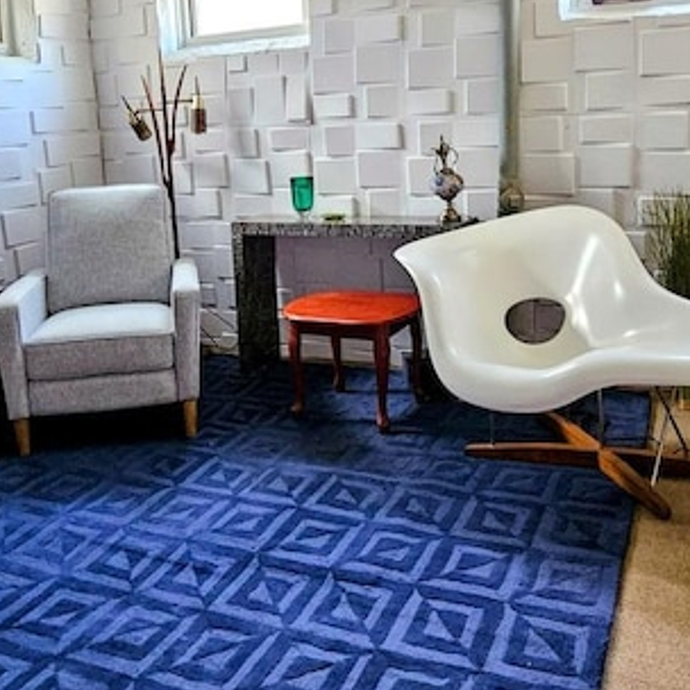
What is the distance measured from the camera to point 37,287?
332cm

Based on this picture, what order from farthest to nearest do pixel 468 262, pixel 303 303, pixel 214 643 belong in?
pixel 303 303 > pixel 468 262 > pixel 214 643

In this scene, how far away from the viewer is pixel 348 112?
3675mm

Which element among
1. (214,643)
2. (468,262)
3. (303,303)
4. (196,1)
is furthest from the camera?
(196,1)

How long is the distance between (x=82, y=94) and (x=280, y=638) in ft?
10.6

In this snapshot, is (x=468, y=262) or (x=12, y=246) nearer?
(x=468, y=262)

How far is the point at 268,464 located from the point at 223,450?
232 millimetres

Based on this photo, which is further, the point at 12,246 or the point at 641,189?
the point at 12,246

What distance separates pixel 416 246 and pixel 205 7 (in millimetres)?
2188

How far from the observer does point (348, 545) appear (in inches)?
96.0

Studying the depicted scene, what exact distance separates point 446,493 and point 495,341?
527 mm

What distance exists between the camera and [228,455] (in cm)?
309

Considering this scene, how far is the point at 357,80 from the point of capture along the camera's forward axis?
3.62m

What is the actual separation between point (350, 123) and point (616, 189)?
49.5 inches

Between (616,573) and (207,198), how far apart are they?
274cm

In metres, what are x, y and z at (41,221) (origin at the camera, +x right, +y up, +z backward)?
(-1.57, 0.66, -4.08)

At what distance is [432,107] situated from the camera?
351 cm

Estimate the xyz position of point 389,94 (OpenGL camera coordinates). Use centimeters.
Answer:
(21, 118, -358)

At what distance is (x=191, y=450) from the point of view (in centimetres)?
314

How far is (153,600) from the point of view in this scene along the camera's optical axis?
2210 millimetres

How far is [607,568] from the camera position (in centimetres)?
225

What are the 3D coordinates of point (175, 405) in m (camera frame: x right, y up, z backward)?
(-0.72, -0.23, -3.48)

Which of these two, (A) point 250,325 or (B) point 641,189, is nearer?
(B) point 641,189
